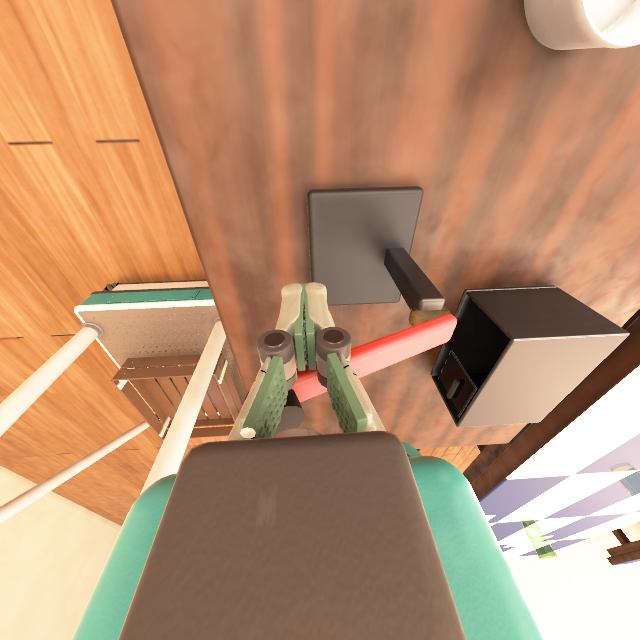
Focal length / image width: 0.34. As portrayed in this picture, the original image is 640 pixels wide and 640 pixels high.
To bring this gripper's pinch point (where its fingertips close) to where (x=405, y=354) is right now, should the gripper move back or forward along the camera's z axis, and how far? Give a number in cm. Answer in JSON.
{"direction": "forward", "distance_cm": 2.1}

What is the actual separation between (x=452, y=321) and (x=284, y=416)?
12.2 cm

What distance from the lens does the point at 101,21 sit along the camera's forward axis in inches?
25.90

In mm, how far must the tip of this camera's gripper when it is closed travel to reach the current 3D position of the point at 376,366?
55

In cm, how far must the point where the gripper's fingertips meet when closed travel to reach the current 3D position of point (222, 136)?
18.2

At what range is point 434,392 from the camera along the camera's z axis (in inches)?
17.95

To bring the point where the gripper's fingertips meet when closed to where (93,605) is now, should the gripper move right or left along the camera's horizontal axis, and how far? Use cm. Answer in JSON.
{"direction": "left", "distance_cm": 2.6}

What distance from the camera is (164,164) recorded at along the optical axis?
862 millimetres

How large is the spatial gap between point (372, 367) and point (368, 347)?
0.015 meters

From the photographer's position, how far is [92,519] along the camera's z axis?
2993 millimetres

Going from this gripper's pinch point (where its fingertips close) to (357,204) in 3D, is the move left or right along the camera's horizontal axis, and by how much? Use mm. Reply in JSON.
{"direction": "right", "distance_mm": 43}

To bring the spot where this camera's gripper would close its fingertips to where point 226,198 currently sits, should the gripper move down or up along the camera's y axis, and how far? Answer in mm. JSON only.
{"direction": "up", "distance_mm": 113}

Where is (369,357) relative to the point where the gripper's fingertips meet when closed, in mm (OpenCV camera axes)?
(37, 25, 5)

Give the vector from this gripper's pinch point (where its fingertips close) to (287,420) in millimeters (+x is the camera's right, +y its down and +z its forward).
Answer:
(-8, 52, -17)

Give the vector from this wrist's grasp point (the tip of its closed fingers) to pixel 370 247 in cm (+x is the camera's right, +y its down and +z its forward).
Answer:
(6.1, -7.3, 12.2)

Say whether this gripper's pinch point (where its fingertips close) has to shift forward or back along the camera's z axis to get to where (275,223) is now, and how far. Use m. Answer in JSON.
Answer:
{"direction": "forward", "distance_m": 0.117}

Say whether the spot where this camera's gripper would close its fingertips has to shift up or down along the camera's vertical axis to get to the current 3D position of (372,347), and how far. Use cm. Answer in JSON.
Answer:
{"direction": "down", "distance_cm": 1.9}

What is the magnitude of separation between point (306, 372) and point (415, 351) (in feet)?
0.250

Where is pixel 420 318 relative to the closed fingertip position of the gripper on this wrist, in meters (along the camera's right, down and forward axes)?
(0.082, 0.002, 0.045)

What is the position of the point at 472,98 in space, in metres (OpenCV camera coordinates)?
(0.124, -0.180, 0.200)
